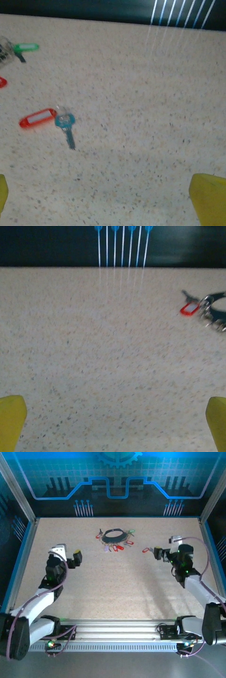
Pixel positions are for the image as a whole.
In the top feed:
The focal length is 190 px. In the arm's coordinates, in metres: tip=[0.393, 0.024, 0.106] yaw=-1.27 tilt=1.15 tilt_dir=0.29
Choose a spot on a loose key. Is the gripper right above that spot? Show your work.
Loose key: pixel (65, 121)
Going straight down, the gripper lands at: (95, 220)
Offset right in the picture ≈ -0.038 m
Offset up in the picture ≈ 0.110 m
Picture right, in the arm's axes = (cos(yaw), sin(yaw)) = (cos(-1.27), sin(-1.27)) = (0.296, -0.955)
Picture up, in the arm's axes = (-sin(yaw), cos(yaw)) = (0.955, 0.296)
Move = offset right * picture right + offset up * picture up = -0.038 * (0.296, -0.955) + 0.110 * (0.955, 0.296) = (0.094, 0.069) m
Goal = tip + move = (0.393, 0.024) + (0.094, 0.069) = (0.487, 0.093) m
Length of the move = sqrt(0.094^2 + 0.069^2) = 0.117 m
Lined up (within 0.02 m)? 0.117 >= 0.02, so no
